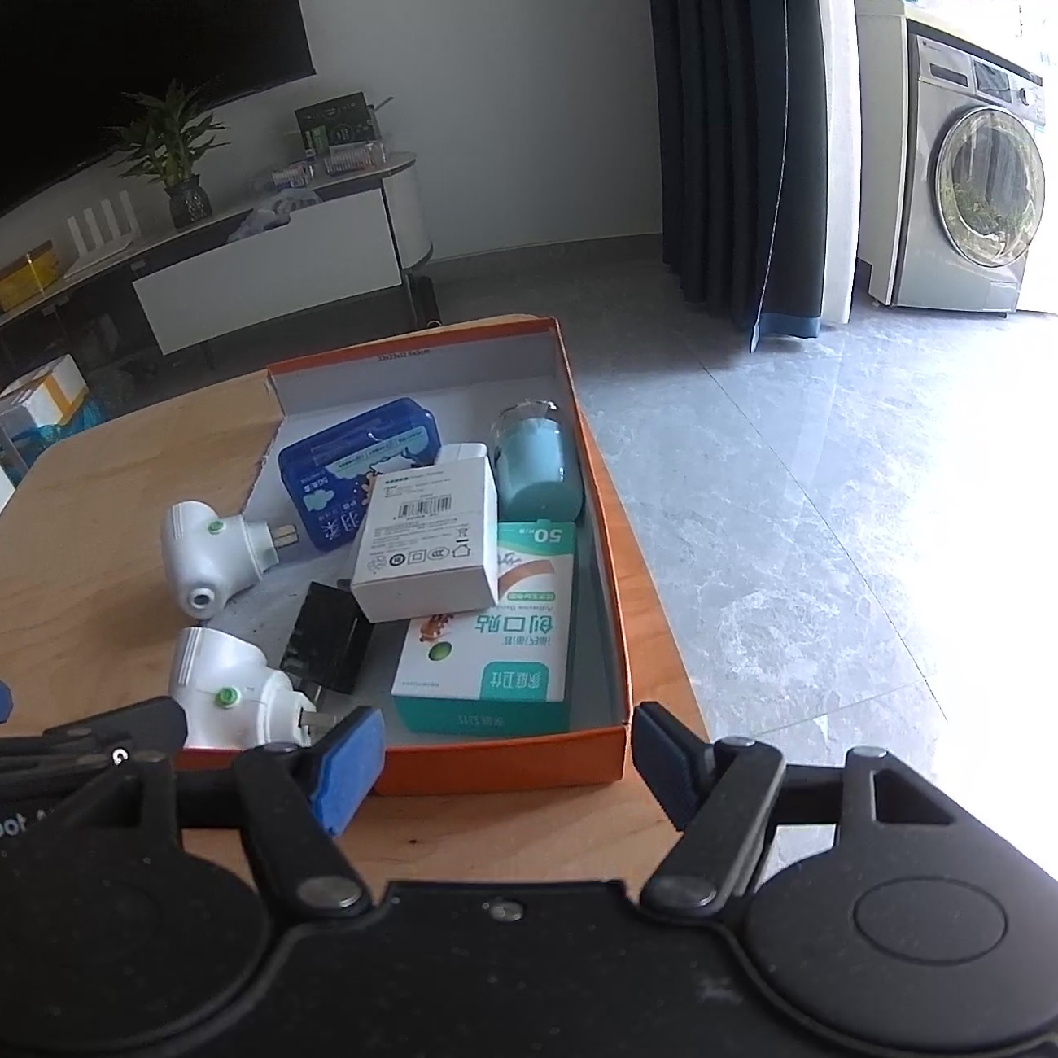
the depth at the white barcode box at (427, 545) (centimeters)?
Approx. 26.3 centimeters
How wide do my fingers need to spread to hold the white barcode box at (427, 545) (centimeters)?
Approx. 6.3 centimeters
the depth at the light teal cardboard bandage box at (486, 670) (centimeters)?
Approx. 24.8 centimeters
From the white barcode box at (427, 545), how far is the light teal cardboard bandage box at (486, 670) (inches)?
Approx. 2.4 inches
